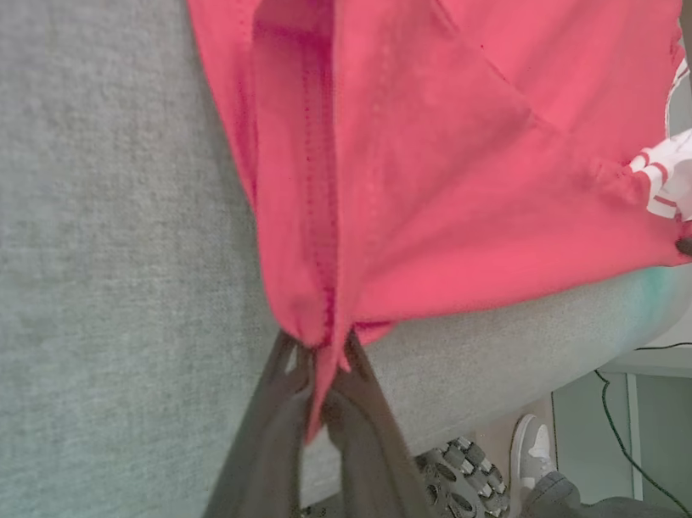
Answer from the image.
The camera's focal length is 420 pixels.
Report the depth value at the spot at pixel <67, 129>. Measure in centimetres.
9.1 cm
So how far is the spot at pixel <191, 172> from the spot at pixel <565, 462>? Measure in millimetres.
1170 mm
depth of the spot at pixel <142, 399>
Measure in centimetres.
10.0 cm
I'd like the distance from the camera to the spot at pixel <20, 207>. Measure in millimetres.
84 mm
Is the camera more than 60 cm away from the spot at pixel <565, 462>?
yes
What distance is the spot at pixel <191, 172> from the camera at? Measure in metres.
0.109 m
